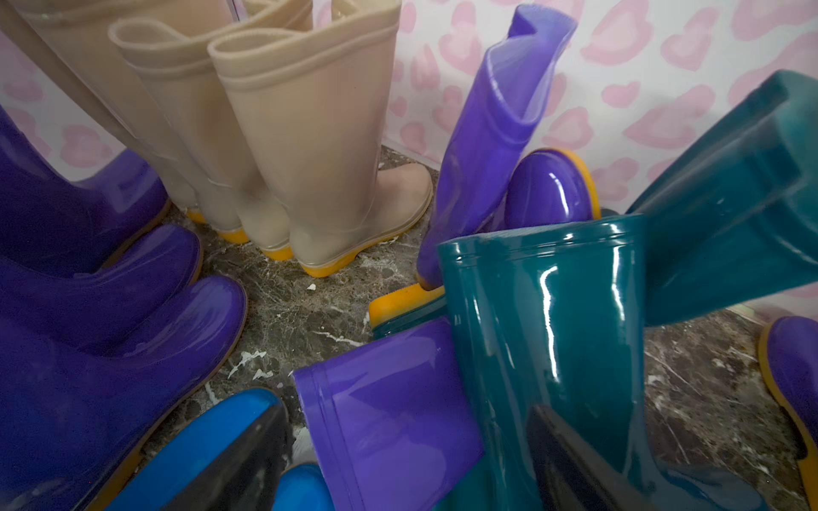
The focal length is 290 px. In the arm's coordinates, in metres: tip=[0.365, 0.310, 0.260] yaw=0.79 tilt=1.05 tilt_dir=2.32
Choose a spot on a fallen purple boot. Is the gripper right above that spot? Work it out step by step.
Fallen purple boot: pixel (389, 416)
Spot straight below the gripper: (392, 440)
Error right in the image ≈ -0.003 m
Error up in the image ≈ 0.013 m
Image right, in the arm's axes = (cos(yaw), sin(yaw)) = (cos(0.79), sin(0.79)) = (0.704, 0.710)
Image up, in the arm's axes = (-sin(yaw), cos(yaw)) = (-0.710, 0.704)
Move = error right · image right + error up · image up = -0.003 · (0.704, 0.710) + 0.013 · (-0.710, 0.704) = (-0.011, 0.007) m
Target = tip + move = (0.365, 0.310) + (-0.011, 0.007) = (0.354, 0.317) m
Distance to move = √((-0.011)² + 0.007²) = 0.013 m
Lined up (within 0.02 m)? 0.013 < 0.02, so yes
